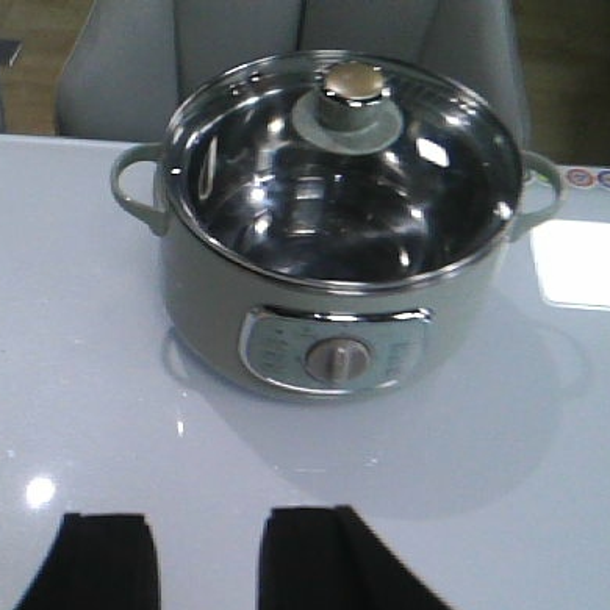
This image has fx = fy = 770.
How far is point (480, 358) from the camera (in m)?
0.602
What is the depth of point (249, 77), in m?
0.560
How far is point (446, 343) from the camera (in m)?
0.524
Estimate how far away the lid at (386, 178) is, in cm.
50.4
